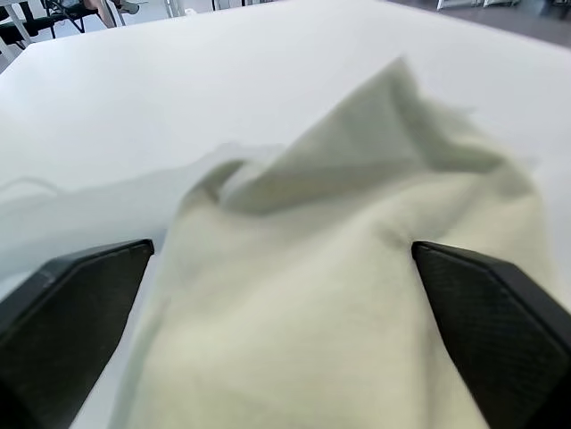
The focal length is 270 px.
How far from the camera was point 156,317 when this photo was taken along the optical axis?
0.354 feet

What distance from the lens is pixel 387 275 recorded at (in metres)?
0.091

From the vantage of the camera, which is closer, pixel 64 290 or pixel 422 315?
pixel 64 290

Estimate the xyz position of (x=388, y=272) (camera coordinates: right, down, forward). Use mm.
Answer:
(35, 14, 91)

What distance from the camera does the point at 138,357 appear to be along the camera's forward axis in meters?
0.102

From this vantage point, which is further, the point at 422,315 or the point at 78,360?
the point at 422,315

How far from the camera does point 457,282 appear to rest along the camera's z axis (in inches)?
2.93

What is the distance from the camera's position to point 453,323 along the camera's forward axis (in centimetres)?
7.6

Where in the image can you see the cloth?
(357, 241)

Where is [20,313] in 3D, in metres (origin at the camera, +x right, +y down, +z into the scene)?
(-0.050, 0.016, 0.050)

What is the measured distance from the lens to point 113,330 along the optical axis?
0.078 metres

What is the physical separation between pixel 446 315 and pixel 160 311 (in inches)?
4.02

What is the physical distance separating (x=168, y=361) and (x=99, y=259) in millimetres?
46

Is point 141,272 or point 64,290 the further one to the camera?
point 141,272

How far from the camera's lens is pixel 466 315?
0.233 ft

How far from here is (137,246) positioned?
0.090m

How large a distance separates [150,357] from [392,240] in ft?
0.322

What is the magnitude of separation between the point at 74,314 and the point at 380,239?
93 millimetres
